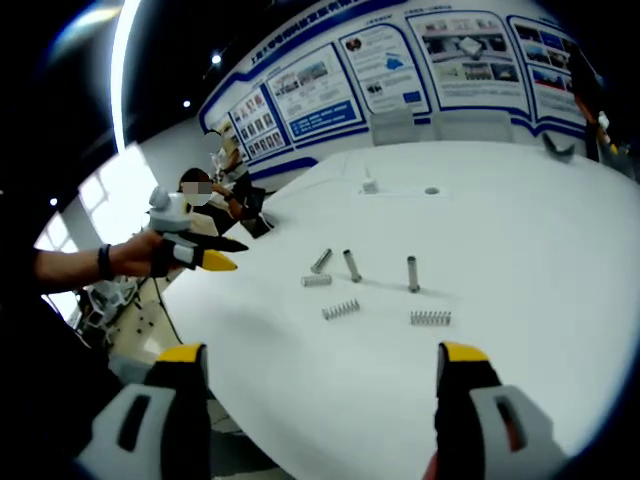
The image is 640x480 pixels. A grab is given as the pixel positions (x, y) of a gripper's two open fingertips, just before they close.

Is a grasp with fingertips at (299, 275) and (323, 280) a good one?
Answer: No

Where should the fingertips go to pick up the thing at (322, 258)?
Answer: [[314, 255], [338, 257]]

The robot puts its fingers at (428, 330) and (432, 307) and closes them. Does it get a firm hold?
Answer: Yes

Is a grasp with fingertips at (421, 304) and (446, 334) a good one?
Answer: Yes

